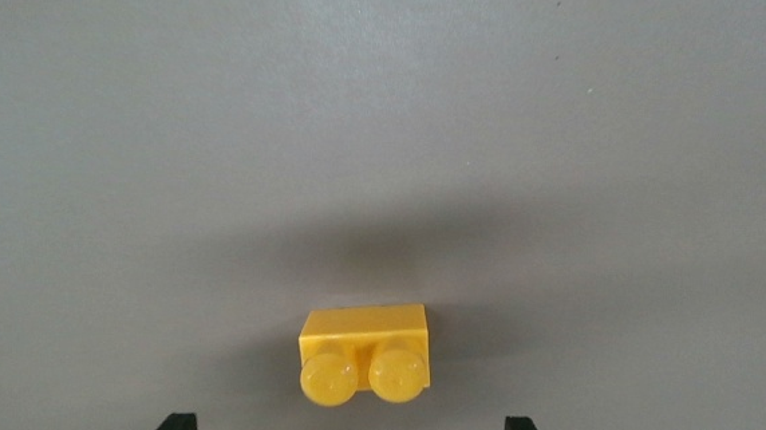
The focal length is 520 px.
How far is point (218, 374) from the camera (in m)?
0.293
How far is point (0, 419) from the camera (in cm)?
29.9
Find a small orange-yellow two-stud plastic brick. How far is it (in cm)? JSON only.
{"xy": [356, 348], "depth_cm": 25.4}
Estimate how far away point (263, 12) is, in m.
0.250
